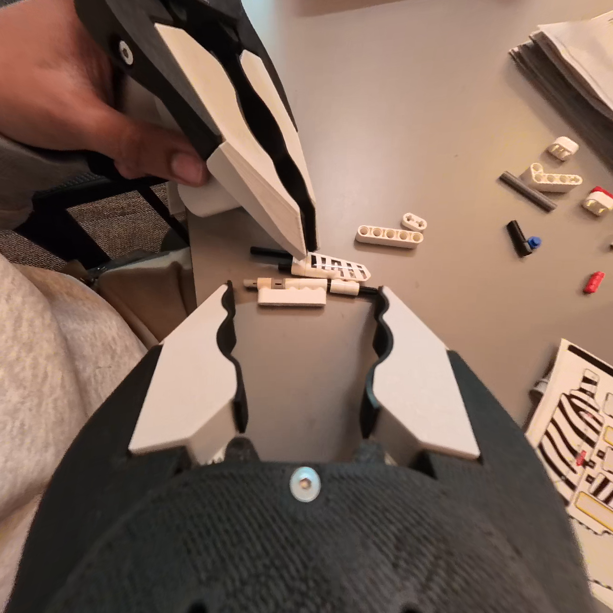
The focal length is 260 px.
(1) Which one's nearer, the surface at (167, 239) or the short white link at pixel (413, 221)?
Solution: the short white link at pixel (413, 221)
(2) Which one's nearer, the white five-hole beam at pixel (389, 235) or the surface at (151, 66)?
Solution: the surface at (151, 66)
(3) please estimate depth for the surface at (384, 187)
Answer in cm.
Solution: 17.3 cm
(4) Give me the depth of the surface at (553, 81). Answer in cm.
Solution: 19.1 cm
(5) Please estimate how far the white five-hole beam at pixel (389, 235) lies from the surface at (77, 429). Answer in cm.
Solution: 19.1 cm
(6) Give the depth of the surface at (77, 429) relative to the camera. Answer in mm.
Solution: 118 mm
